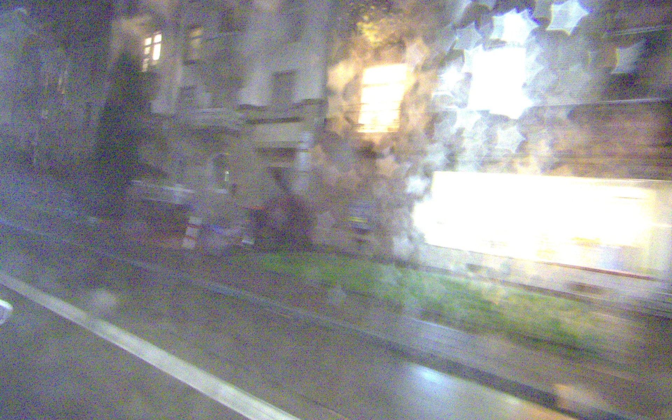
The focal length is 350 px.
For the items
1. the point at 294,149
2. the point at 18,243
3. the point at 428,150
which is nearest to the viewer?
the point at 18,243

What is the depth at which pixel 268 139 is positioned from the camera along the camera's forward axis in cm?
1563

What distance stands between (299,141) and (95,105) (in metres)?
20.4

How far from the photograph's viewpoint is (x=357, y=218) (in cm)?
1284

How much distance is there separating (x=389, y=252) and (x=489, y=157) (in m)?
4.48

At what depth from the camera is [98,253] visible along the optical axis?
8203mm

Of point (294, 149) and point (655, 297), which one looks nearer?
point (655, 297)

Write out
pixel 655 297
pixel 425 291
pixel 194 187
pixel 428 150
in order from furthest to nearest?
pixel 194 187 > pixel 428 150 > pixel 655 297 > pixel 425 291

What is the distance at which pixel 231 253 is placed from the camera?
8.66 m

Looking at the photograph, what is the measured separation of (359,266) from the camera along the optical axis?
8.78m

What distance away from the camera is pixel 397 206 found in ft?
40.4

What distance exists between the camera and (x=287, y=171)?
18.2m

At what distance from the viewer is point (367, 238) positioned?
1287 centimetres

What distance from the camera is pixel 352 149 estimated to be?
13470 millimetres

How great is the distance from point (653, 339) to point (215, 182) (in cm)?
1753

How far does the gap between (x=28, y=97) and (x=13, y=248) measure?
35.5 m

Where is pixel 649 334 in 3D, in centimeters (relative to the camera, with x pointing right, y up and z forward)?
(557, -197, 616)

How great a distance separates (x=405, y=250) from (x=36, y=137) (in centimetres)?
2985

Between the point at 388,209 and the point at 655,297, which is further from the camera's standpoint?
the point at 388,209

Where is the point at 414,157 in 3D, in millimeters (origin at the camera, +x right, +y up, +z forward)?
(2705, 2087, 12078)

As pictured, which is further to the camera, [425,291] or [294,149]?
[294,149]

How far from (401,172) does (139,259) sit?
27.9 ft

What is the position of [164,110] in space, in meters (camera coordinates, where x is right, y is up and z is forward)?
(-10.35, 6.25, 20.63)
